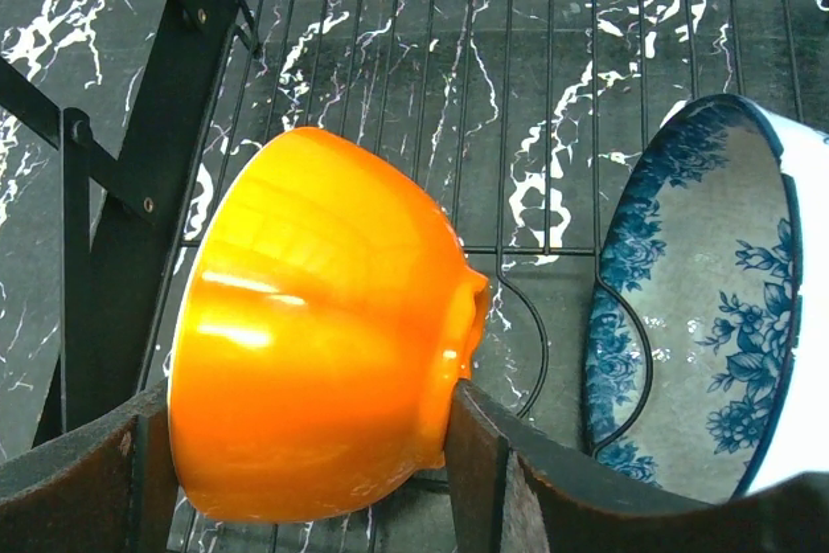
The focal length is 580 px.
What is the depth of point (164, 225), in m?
0.24
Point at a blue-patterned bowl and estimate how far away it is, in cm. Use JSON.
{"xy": [759, 217], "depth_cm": 16.9}
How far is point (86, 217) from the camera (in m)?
0.19
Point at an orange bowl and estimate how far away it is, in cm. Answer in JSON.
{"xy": [335, 303], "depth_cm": 11.5}
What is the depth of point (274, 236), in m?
0.11
